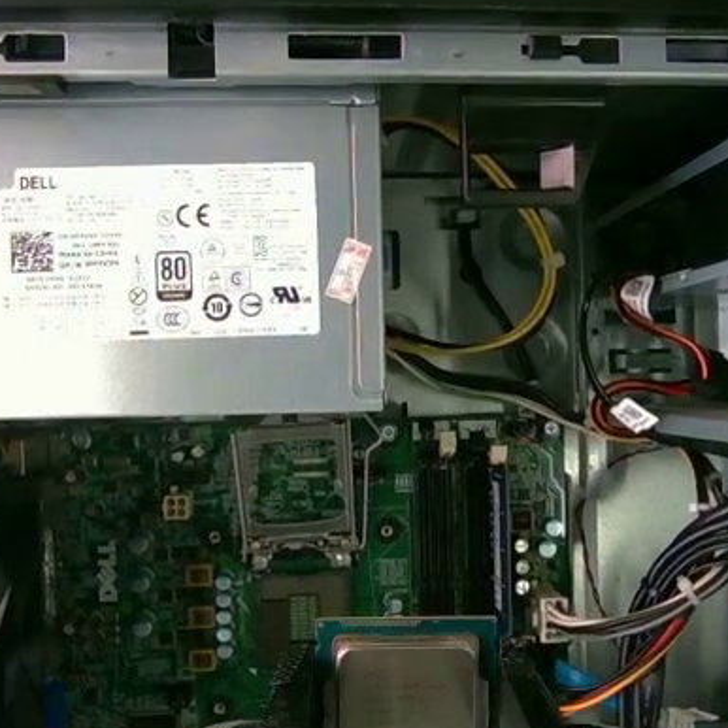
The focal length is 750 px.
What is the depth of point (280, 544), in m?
0.320
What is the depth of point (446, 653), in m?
0.153
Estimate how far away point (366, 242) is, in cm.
18.6
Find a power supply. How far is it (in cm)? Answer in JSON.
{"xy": [121, 257], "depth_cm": 18.2}
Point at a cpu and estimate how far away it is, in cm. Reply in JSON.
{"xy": [406, 708], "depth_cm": 15.2}
